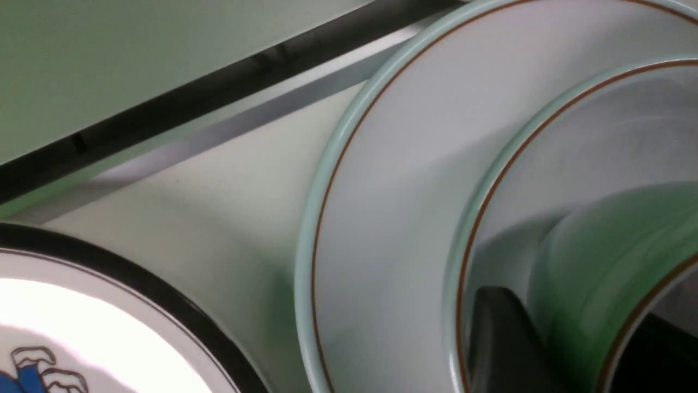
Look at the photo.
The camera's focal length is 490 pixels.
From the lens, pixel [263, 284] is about 15 cm away.
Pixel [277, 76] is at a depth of 15 cm.
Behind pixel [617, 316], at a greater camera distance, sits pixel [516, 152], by 5 cm.
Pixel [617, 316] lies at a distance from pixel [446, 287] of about 6 cm.
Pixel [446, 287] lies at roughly 15 cm from the camera.
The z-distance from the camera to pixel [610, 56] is 15 cm.
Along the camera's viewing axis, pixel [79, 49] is 14 cm out.
